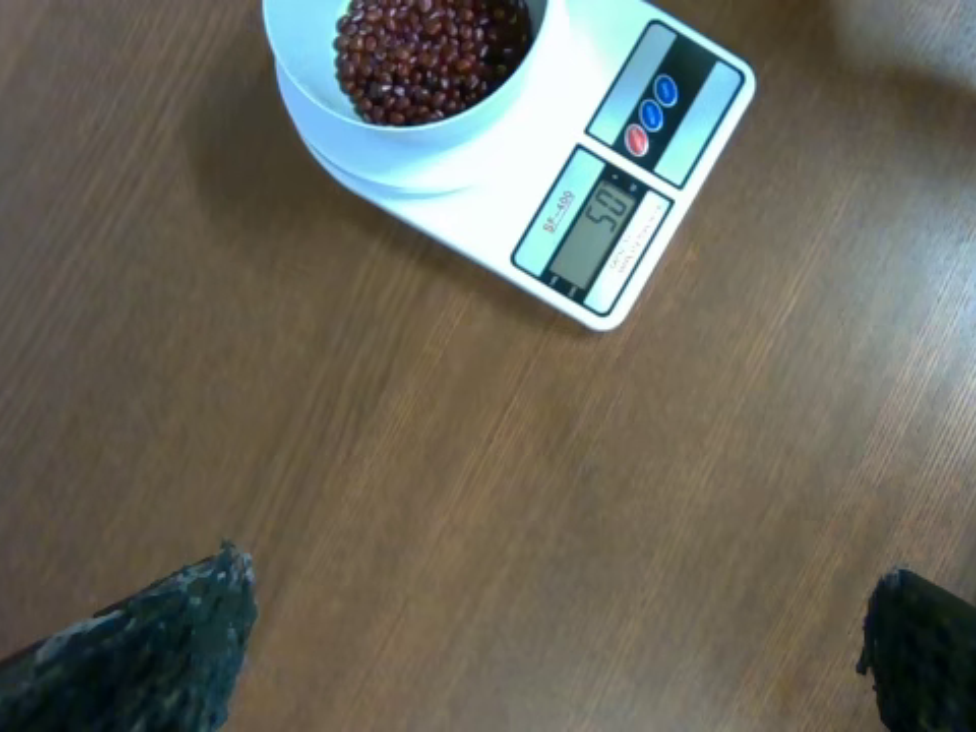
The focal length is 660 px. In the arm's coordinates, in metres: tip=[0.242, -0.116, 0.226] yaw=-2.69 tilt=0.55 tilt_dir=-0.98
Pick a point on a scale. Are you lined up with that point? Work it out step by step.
Scale: pixel (558, 192)
Going straight down, the gripper lands at: (608, 479)
Gap right in the image ~ -0.024 m
Gap up in the image ~ 0.140 m
Image right, in the arm's axes = (cos(yaw), sin(yaw)) = (cos(-2.69), sin(-2.69)) = (-0.900, -0.436)
Image up, in the arm's axes = (-sin(yaw), cos(yaw)) = (0.436, -0.900)
Move = gap right * image right + gap up * image up = -0.024 * (-0.900, -0.436) + 0.140 * (0.436, -0.900) = (0.083, -0.116) m
Target = tip + move = (0.242, -0.116) + (0.083, -0.116) = (0.325, -0.232) m
Distance to move = sqrt(0.083**2 + (-0.116)**2) = 0.143 m
Lined up (within 0.02 m)? 0.143 >= 0.02, so no
